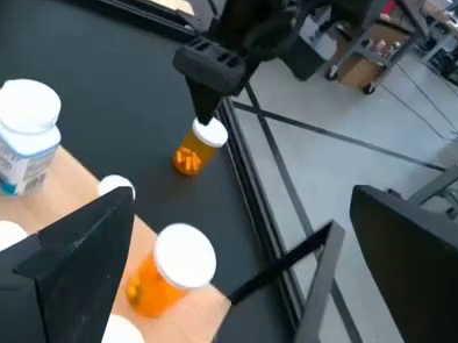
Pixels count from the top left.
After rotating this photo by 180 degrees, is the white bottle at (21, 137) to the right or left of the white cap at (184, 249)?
right
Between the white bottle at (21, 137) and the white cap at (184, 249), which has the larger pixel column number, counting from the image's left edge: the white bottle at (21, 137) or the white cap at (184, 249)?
the white cap
